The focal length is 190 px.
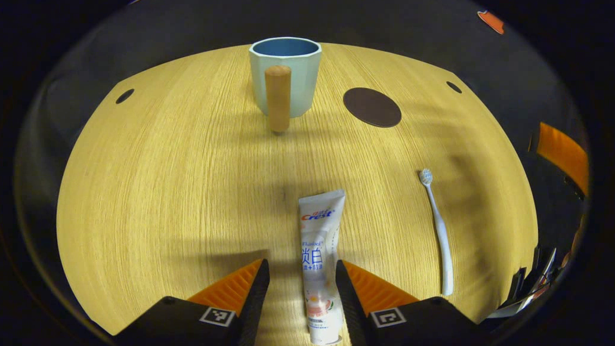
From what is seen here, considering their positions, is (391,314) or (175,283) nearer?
(391,314)

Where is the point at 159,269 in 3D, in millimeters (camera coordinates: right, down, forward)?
(-172, 125, 140)

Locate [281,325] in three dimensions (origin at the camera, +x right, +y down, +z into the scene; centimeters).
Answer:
(-2.4, 17.8, 13.2)

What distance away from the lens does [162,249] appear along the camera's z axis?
0.152 metres

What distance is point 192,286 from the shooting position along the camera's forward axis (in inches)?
5.49

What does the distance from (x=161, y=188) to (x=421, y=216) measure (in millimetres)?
328

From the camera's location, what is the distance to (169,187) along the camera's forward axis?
185 millimetres

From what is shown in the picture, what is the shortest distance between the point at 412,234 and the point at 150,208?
1.057 feet

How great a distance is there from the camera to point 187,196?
18.3cm

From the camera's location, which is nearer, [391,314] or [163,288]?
[391,314]

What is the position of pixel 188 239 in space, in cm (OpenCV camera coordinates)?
(-12.8, 8.0, 16.2)

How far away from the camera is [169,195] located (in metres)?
0.181

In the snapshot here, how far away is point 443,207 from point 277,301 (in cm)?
24.3

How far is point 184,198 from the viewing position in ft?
0.597

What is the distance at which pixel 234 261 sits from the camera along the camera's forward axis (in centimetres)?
15.9

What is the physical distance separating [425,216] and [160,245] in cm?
32.4

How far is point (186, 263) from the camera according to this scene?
0.150 metres

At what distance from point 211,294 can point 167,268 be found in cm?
12.3

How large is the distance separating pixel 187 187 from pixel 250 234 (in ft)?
0.326

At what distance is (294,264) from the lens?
0.539 feet
